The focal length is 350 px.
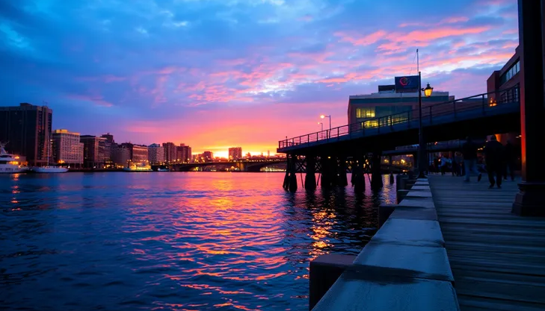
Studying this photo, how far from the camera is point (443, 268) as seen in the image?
2.62m

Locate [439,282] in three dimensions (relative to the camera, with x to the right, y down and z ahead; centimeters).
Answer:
(109, 83, 230)

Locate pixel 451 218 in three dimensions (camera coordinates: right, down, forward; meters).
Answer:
(3.45, 1.21, 6.83)

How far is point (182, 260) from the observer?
10.6 metres

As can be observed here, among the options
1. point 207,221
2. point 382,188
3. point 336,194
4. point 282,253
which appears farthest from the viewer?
point 382,188

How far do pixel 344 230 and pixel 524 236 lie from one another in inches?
434

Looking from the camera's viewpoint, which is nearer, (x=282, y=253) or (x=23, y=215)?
(x=282, y=253)

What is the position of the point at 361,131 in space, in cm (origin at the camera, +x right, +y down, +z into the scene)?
(893, -240, 3554)

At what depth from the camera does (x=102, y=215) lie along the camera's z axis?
847 inches

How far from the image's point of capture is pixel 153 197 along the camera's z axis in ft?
121

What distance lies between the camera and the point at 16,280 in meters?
8.63

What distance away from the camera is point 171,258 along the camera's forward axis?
10.9m

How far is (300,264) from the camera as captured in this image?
997 cm

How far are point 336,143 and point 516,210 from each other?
31769 mm

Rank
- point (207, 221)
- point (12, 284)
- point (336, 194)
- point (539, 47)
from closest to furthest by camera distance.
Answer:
point (539, 47) < point (12, 284) < point (207, 221) < point (336, 194)

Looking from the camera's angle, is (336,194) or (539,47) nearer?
(539,47)

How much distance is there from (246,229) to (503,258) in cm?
1326

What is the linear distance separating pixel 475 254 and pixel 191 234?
1279 cm

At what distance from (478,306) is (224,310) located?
5054 mm

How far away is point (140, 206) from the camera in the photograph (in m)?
27.0

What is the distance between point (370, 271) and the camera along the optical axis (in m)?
2.60

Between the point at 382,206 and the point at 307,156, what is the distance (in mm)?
41963

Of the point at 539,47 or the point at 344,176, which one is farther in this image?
the point at 344,176
